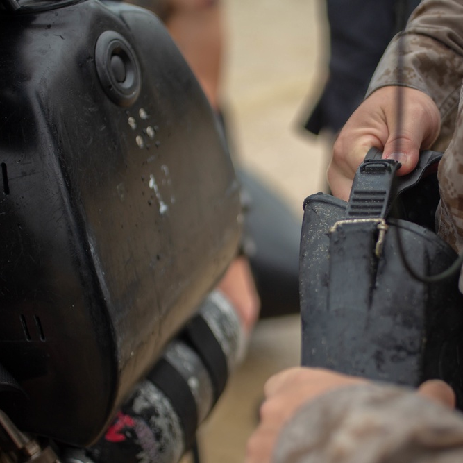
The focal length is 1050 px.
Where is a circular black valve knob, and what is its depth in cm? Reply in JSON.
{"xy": [117, 68], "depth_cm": 107.0}
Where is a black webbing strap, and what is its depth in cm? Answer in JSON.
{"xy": [177, 397], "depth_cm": 119.8}
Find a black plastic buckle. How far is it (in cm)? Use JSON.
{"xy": [372, 187], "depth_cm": 94.3}
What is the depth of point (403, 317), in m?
0.885
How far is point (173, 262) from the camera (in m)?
1.117
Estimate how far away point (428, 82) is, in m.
1.120
